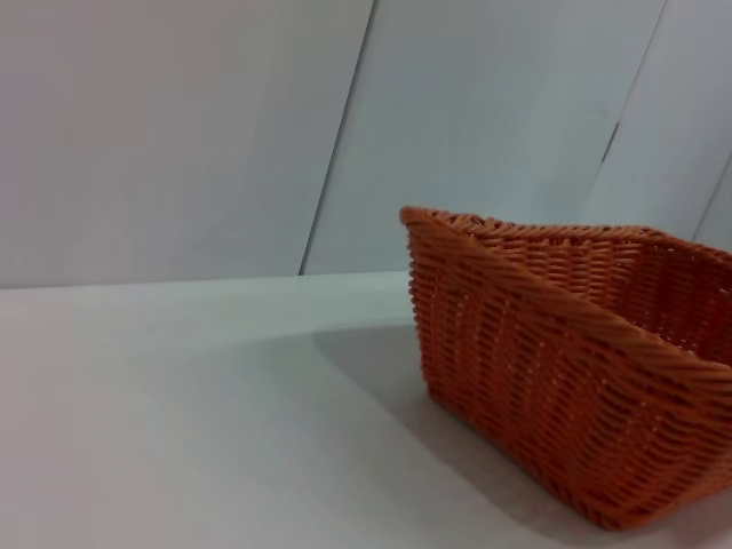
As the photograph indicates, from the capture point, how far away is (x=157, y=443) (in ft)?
1.103

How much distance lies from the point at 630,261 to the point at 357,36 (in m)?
0.287

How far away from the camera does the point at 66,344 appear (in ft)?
1.302

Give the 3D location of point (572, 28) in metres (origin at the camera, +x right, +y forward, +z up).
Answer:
(0.197, 0.647, 0.230)

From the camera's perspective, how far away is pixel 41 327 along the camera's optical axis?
0.407 meters

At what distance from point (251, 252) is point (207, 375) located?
0.158 meters

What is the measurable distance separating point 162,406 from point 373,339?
0.642 ft

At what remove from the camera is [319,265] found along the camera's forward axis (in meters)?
0.602

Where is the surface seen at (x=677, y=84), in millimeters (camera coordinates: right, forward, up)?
(369, 813, 224)

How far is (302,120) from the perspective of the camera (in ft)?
1.682

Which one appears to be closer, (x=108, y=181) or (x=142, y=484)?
(x=142, y=484)

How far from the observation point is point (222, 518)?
0.301 m

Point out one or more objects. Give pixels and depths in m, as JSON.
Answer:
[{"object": "orange basket", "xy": [549, 366], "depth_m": 0.348}]

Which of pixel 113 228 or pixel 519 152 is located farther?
pixel 519 152

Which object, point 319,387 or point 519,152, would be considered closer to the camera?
point 319,387

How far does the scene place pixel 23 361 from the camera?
14.55 inches

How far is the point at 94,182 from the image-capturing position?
0.437 metres

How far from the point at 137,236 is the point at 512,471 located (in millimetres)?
285
